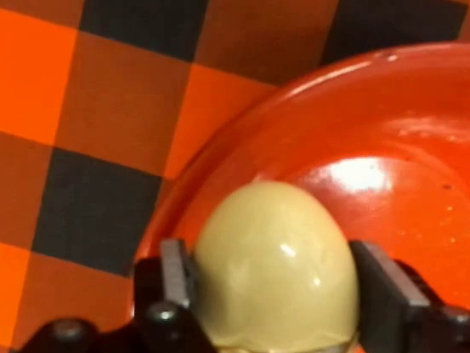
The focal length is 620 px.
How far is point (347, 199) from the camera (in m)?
0.218
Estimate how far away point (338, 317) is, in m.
0.150
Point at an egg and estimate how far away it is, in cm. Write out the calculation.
Location: (276, 302)
Endpoints: (199, 269), (354, 267)
Size in the image = √((354 − 199)² + (269 − 267)²) = 155 px
Real size ≈ 3.8 cm
Distance from the camera = focal length × real size / size in the image = 620 × 3.8 / 155 = 15.2 cm
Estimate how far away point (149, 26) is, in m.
0.212
